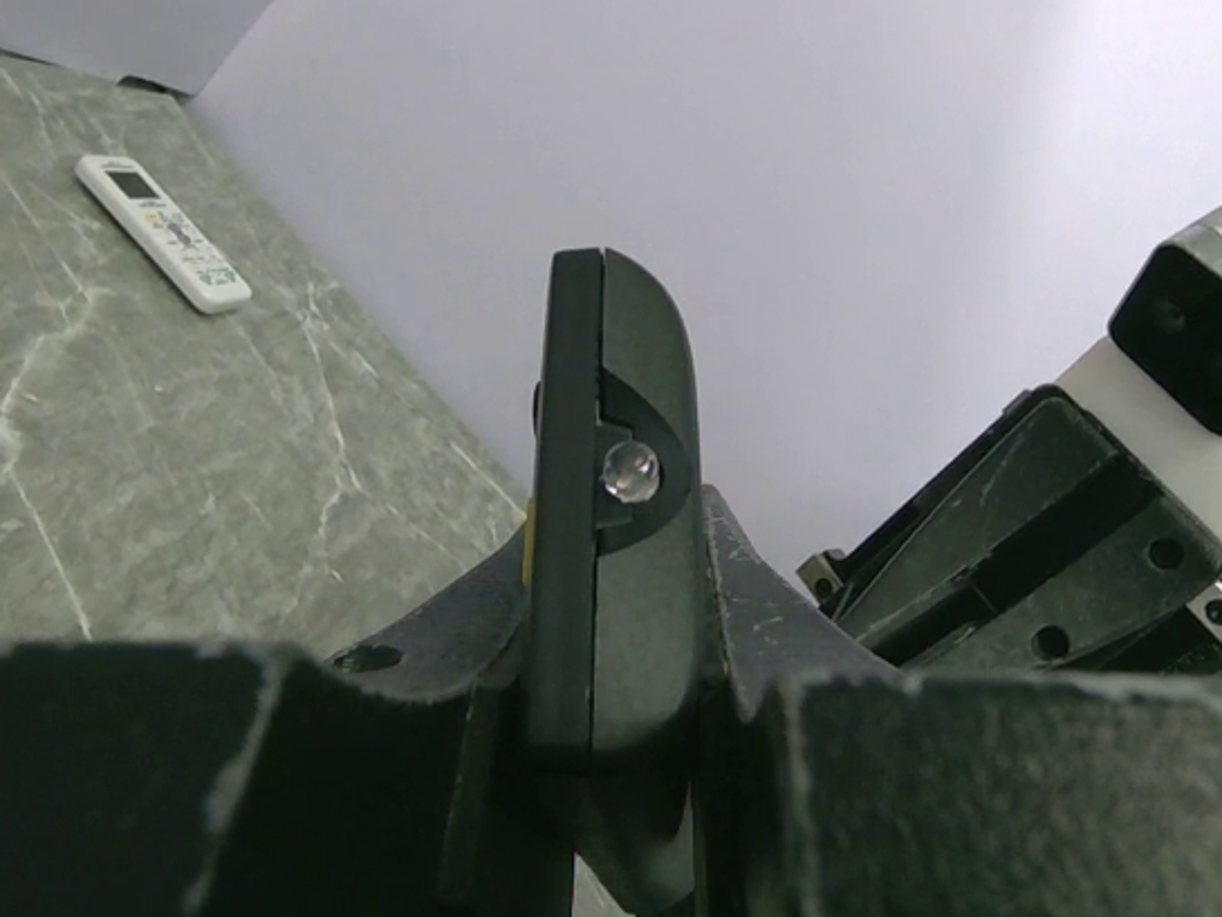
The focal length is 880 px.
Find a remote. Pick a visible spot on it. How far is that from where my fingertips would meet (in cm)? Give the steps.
Where the fingertips would meet: at (646, 500), depth ≈ 14.9 cm
Remote: at (117, 182), depth ≈ 58.9 cm
Ahead = object depth - fingertip depth = 58.9 - 14.9 = 44.0 cm
Right of the fingertips ≈ -37.6 cm
Down from the fingertips ≈ -16.2 cm
Total distance = √(ahead² + right² + down²) = √(44.0² + (-37.6)² + (-16.2)²) = 60.1 cm
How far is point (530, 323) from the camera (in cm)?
80.1
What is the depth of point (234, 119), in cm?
80.7
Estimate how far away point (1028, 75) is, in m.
0.701
